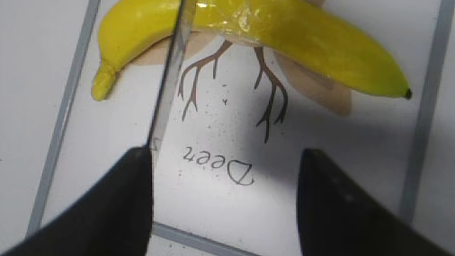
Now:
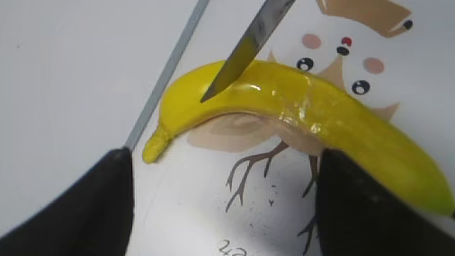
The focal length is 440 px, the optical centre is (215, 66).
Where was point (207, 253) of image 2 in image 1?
[173, 164]
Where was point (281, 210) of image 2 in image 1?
[235, 106]
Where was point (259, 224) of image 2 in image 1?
[217, 124]
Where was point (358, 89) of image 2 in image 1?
out of view
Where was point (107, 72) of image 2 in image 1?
[36, 8]
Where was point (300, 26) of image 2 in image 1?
out of view
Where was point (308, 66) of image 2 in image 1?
out of view
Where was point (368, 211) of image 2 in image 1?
on the gripper
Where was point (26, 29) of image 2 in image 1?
out of view
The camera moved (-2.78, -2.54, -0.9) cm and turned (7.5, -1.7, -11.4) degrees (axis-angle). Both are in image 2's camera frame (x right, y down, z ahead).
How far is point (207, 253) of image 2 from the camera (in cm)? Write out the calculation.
Match in image 1: (173, 164)
Lens distortion: small
With the camera's turn undone = (173, 164) rotated by (-7.5, 1.7, 11.4) degrees = (160, 216)
Parallax in x = 160 - 207 = -47 px
Pixels from centre = 160 - 215 = -55 px
Depth = (focal length · move right - pixels from centre · move ahead) / parallax = (440 · (-2.78) - (-55) · (-0.9)) / (-47) = (-1223.2 - 49.5) / (-47) = -1272.7 / (-47) = 27.1 cm
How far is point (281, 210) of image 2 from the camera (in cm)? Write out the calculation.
Match in image 1: (235, 106)
Lens distortion: small
With the camera's turn undone = (235, 106) rotated by (-7.5, 1.7, 11.4) degrees = (234, 169)
Parallax in x = 234 - 281 = -47 px
Pixels from centre = 234 - 215 = 19 px
Depth = (focal length · move right - pixels from centre · move ahead) / parallax = (440 · (-2.78) - 19 · (-0.9)) / (-47) = (-1223.2 - (-17.1)) / (-47) = -1206.1 / (-47) = 25.7 cm
